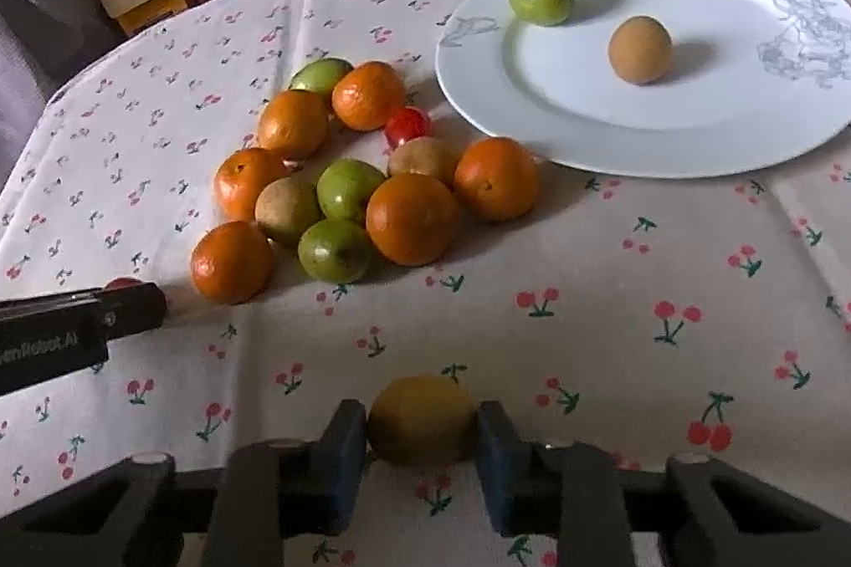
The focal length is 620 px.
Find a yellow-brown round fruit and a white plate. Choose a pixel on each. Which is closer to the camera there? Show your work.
Yellow-brown round fruit: pixel (422, 415), depth: about 13.5 cm
White plate: pixel (677, 143), depth: about 21.0 cm
Compare the depths: 13.5 < 21.0
Closer to the camera: yellow-brown round fruit
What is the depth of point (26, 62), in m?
0.527
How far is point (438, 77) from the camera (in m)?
0.267
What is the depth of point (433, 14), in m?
0.338
